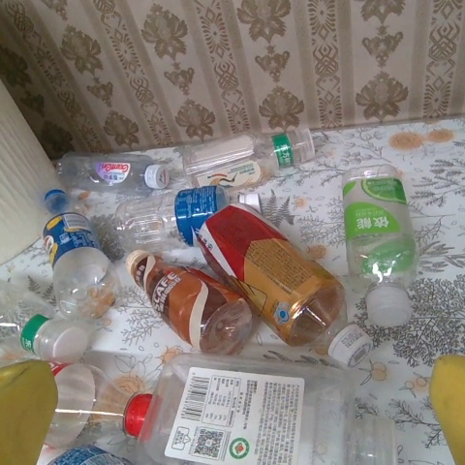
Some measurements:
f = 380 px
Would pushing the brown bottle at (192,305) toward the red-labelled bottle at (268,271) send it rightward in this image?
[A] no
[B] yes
B

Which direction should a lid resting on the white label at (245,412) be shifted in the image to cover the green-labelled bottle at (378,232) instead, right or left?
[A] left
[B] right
B

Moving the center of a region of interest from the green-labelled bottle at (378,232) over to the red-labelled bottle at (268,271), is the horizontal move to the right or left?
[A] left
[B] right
A

